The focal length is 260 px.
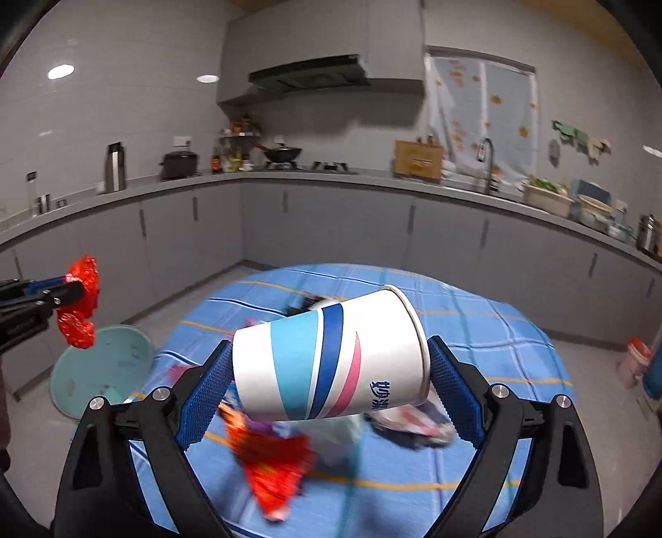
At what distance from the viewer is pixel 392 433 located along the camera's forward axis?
0.716 feet

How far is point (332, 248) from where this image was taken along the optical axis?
165.2cm

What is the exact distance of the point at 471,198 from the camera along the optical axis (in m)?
1.175

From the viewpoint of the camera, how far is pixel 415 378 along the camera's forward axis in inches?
3.82

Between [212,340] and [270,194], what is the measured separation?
153.8 centimetres

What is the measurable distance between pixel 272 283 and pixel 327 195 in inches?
45.32

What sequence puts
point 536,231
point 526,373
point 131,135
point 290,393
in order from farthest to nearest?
point 131,135 → point 536,231 → point 526,373 → point 290,393

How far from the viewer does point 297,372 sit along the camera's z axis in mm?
99

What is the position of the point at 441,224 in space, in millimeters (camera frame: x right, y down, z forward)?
(634, -263, 1307)

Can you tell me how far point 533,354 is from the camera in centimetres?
29.1

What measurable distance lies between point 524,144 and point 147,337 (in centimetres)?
234.7

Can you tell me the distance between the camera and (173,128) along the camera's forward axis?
5.132 feet

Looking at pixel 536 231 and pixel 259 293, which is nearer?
pixel 259 293

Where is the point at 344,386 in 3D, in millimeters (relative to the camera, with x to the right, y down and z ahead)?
(7, 47, 98)

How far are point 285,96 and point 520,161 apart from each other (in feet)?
6.840

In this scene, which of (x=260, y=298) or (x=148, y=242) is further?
(x=148, y=242)

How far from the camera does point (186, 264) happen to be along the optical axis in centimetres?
148.9

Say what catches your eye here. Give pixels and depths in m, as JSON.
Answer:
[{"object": "counter", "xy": [497, 327], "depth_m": 0.363}, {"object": "paper cup", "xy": [331, 356], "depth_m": 0.100}]
